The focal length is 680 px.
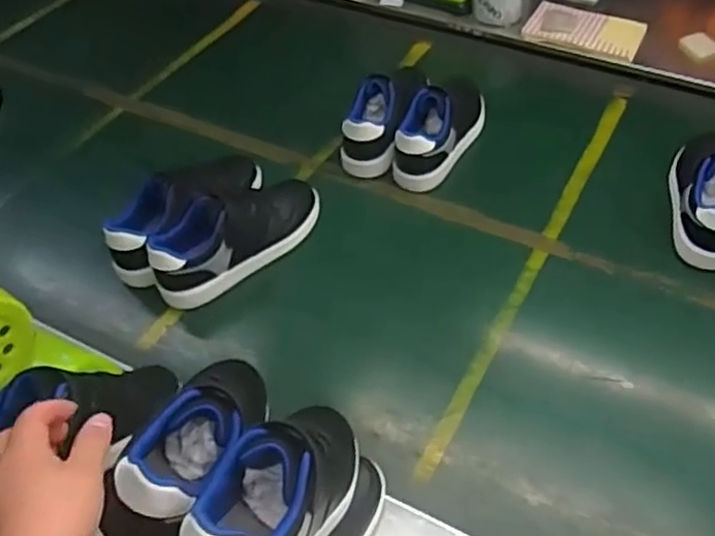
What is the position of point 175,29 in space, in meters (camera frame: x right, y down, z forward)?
(-0.325, -0.432, 1.266)

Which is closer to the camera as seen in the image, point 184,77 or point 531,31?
point 531,31

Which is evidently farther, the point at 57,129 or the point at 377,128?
the point at 57,129

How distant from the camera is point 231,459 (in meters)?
0.481

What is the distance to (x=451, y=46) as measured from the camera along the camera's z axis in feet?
3.839

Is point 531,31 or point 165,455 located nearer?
point 165,455

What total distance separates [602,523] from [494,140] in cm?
65.9

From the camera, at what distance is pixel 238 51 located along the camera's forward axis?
4.145ft

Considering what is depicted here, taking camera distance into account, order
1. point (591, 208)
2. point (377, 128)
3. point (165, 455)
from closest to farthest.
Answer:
point (165, 455) → point (377, 128) → point (591, 208)

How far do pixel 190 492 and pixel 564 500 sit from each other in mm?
344

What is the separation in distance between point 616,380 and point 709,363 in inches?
4.16

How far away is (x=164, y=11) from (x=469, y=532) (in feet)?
3.489

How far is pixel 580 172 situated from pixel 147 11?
84.0 centimetres

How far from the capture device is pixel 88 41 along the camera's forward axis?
125.2cm

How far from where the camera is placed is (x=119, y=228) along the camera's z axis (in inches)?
33.14

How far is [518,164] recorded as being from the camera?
105.6 cm

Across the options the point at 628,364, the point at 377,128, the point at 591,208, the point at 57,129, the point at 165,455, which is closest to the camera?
the point at 165,455

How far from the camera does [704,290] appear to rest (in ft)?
2.565

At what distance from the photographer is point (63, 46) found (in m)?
1.228

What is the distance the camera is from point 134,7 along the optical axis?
1.273 meters

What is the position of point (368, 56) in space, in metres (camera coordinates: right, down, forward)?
(0.022, -0.388, 1.243)

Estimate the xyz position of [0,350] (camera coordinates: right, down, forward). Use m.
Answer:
(-0.291, 0.068, 0.598)

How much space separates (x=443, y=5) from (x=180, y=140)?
499mm
